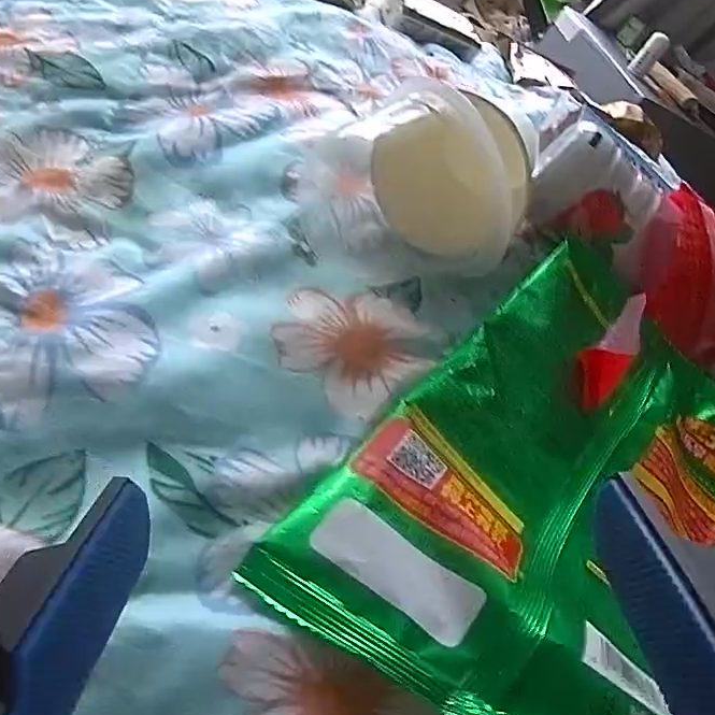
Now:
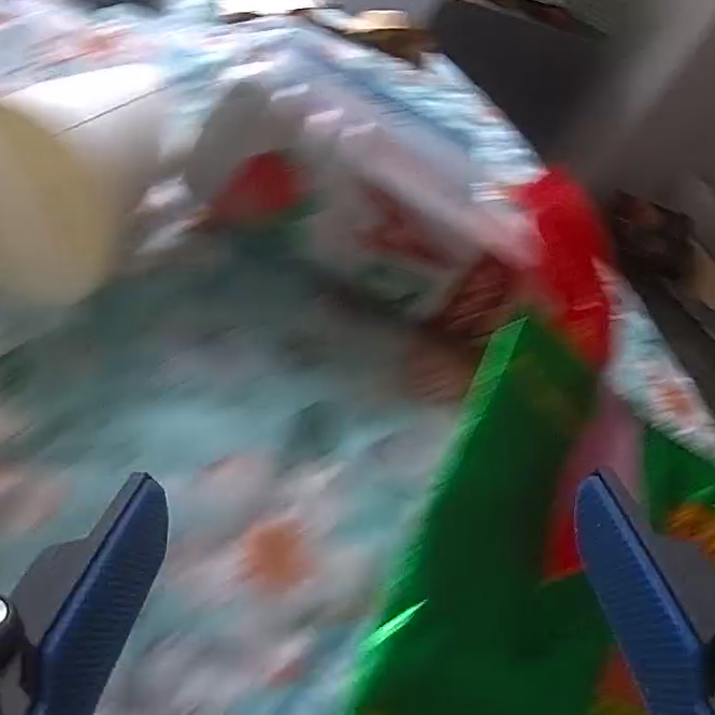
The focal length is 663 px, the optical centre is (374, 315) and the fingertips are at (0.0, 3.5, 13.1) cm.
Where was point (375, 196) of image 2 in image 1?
[677, 243]
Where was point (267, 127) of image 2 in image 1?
[613, 173]
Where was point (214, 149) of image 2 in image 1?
[564, 179]
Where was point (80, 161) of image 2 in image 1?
[523, 159]
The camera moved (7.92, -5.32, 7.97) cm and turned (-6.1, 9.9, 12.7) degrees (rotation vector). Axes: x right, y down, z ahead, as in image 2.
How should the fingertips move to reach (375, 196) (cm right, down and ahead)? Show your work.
In image 1: (677, 243)
Lens distortion: too large to triangulate
Depth by eye ≈ 24.8 cm
Right of the camera = (x - centre x) · depth / focal length = (375 - 374) · 24.8 / 663 = 0.0 cm
Down from the camera = (y - centre y) · depth / focal length = (196 - 315) · 24.8 / 663 = -4.5 cm
Offset = (right, down, depth) - fingertips = (0.0, -4.5, 24.8) - (0.0, 3.5, 13.1) = (0.0, -8.0, 11.7) cm
Between the fingers? no
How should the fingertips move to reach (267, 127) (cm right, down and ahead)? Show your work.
In image 1: (613, 173)
Lens distortion: too large to triangulate
Depth by eye ≈ 23.5 cm
Right of the camera ≈ -4.0 cm
Down from the camera ≈ -6.9 cm
Offset = (right, down, depth) - fingertips = (-4.0, -6.9, 23.5) - (0.0, 3.5, 13.1) = (-4.0, -10.4, 10.4) cm
Between the fingers? no
